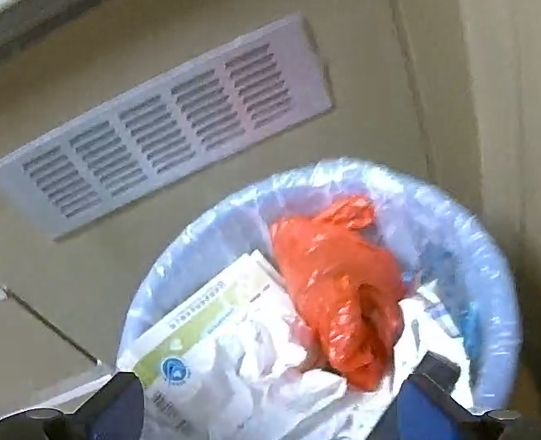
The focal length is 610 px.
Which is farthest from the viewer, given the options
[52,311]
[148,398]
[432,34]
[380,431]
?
[52,311]

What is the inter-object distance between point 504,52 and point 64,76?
0.878ft

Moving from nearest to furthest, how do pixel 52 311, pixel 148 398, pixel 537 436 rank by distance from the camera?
pixel 537 436, pixel 148 398, pixel 52 311

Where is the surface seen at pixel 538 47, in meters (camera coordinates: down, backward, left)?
(-0.093, -0.304, -0.144)

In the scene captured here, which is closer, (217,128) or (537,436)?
(537,436)

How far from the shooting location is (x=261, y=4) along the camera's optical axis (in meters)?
0.352

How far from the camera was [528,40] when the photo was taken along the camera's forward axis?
31.4cm

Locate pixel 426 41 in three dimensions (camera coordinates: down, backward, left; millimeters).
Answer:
(-121, -402, -106)

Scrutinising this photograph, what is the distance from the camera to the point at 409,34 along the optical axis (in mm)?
395

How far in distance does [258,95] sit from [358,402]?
0.202 m

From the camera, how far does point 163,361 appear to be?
360mm

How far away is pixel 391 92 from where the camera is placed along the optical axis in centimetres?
42.7

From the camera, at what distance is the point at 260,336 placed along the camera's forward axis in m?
0.347

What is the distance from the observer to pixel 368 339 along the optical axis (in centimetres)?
33.1

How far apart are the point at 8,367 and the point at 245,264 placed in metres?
0.274

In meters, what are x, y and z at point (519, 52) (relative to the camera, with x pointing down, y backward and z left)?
(-0.099, -0.336, -0.145)

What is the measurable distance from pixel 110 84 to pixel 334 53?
0.470ft

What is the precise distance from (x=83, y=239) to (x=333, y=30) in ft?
0.771

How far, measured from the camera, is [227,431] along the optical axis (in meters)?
0.333

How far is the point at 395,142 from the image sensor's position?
1.521 ft

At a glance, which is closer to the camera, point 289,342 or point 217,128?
point 289,342

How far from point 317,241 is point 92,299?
0.701ft

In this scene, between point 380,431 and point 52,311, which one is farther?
point 52,311
